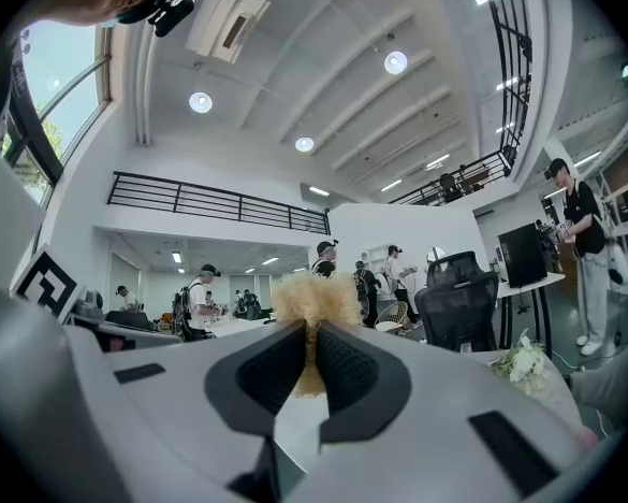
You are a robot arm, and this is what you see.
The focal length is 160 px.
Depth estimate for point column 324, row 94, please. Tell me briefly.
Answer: About 10.7 ft.
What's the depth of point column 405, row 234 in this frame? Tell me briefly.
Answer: 11.5 ft or so.
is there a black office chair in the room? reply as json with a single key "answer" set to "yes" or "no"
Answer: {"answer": "yes"}
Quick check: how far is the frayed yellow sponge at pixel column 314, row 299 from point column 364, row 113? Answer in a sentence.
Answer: The distance is about 19.4 ft.
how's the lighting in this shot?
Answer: bright, daylight plus ceiling lights
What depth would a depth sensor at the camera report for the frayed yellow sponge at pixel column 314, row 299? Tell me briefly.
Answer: Roughly 0.4 ft from the viewpoint.
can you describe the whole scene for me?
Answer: it's a wide fisheye view of a big white room with a high ceiling and an upper level behind black railings. a gripper in front has a fluffy yellowish thing between its dark jaws, with some white flowers off to the right. several people wearing headgear are standing around the room, near desks and chairs.
